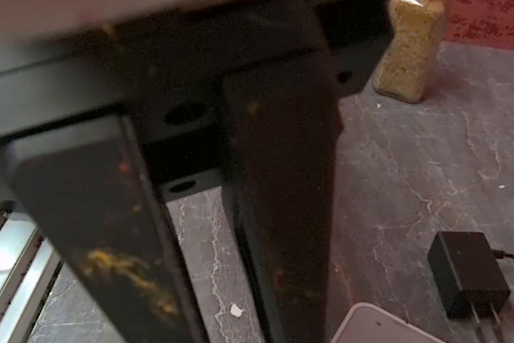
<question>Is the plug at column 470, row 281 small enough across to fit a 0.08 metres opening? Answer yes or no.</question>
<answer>yes</answer>
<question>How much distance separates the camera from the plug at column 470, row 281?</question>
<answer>about 0.315 metres</answer>
